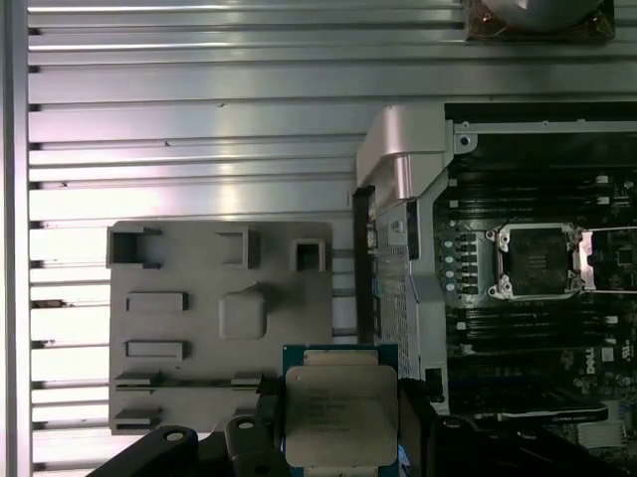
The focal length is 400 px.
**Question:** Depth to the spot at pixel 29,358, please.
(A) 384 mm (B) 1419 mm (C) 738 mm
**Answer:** (A) 384 mm

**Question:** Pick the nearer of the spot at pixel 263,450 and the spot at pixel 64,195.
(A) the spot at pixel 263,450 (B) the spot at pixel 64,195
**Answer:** (A) the spot at pixel 263,450

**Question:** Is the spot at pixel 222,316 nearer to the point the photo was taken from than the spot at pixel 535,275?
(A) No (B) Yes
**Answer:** (B) Yes

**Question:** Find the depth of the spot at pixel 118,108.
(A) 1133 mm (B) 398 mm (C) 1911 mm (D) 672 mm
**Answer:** (B) 398 mm

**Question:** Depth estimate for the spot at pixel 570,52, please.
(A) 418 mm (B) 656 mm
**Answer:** (A) 418 mm

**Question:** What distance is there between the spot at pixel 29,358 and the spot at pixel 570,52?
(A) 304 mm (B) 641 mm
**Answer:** (B) 641 mm

